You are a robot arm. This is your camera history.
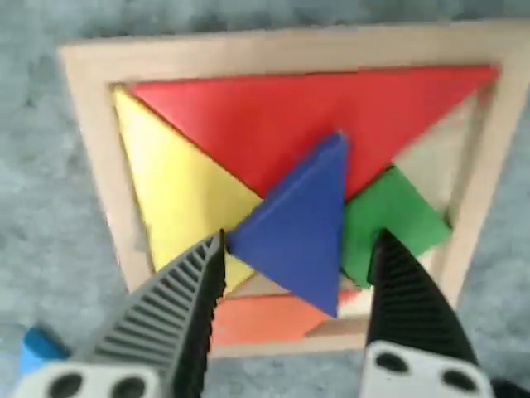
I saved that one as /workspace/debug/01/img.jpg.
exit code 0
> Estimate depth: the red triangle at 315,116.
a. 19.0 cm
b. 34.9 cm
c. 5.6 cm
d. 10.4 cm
d
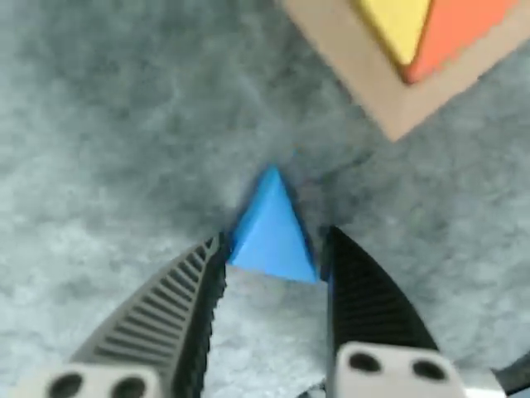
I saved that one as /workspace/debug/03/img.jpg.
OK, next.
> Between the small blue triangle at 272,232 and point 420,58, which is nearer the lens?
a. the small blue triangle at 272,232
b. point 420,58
b
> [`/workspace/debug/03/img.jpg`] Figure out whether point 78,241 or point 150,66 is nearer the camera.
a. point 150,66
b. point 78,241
a
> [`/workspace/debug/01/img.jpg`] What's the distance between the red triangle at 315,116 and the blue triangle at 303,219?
3.0 cm.
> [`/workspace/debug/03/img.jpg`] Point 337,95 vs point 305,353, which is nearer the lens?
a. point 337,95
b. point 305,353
a
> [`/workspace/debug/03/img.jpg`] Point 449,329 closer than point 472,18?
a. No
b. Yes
a
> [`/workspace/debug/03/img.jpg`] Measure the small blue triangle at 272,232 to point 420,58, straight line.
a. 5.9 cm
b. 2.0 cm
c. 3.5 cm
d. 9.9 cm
a
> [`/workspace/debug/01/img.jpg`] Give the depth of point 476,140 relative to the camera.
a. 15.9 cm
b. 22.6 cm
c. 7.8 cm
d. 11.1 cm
d
